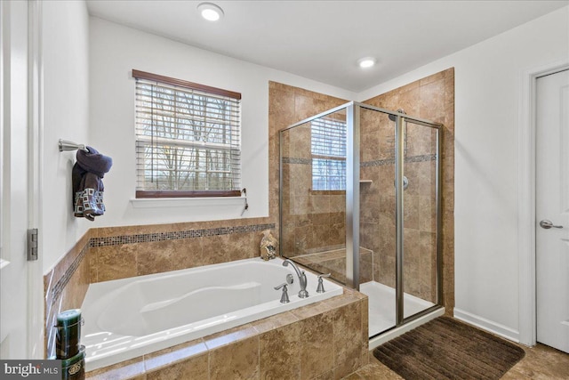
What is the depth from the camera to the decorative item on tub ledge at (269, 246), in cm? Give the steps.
Edges: (268, 229), (268, 260)
Physical size parallel to the image plane ≈ 31.7 cm
Apparent size = 260 − 229 = 31 px
Focal length ≈ 250 px
Depth = focal length × physical size ÷ apparent size = 250 × 31.7 ÷ 31 = 255.6 cm
